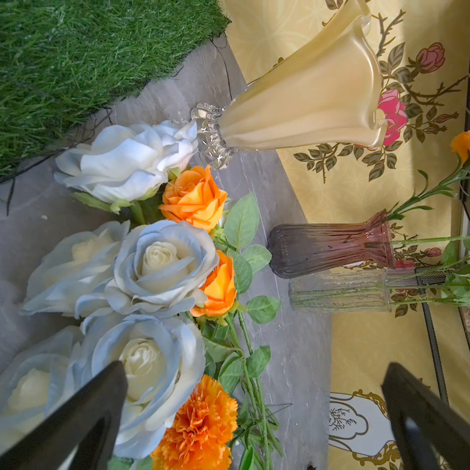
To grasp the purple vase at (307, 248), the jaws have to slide right.
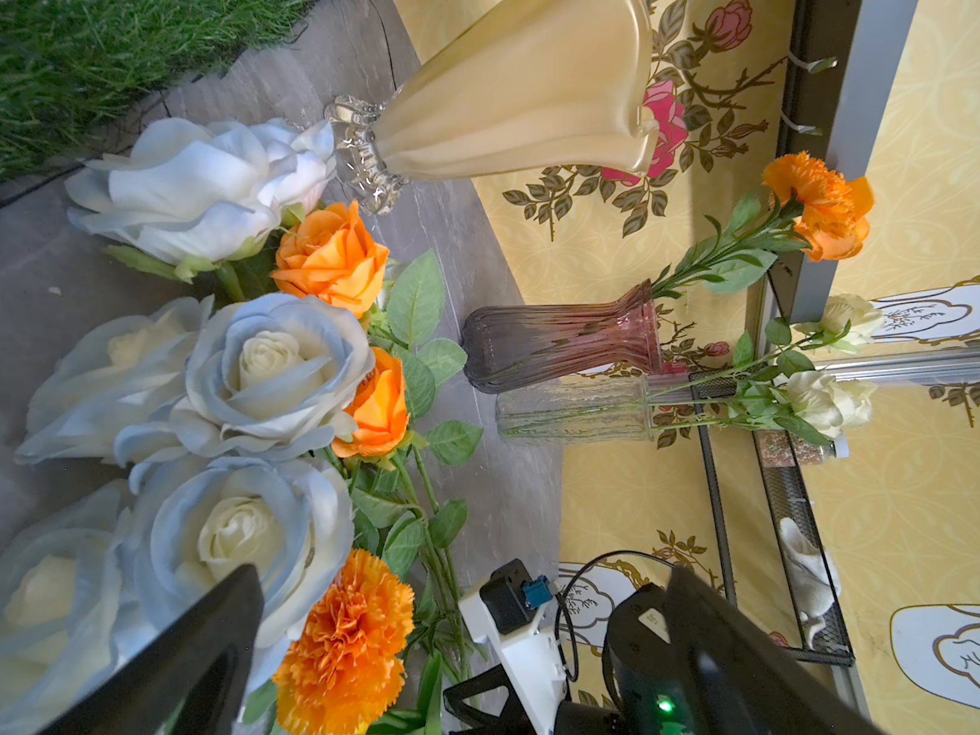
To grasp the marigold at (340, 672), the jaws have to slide left.
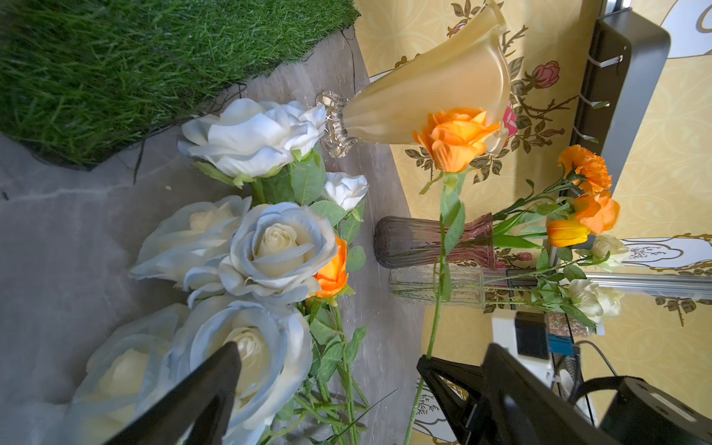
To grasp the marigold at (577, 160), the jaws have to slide right.
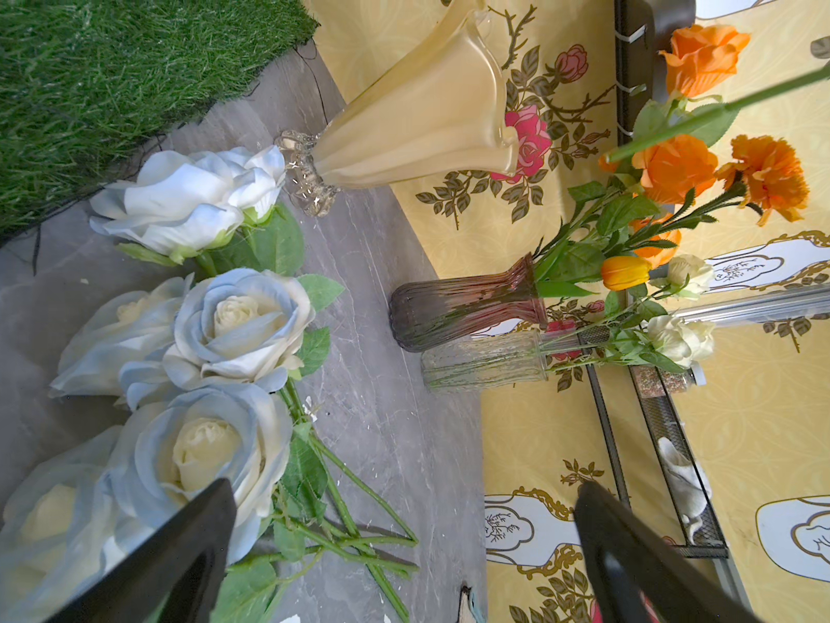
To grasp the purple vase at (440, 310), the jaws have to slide right.
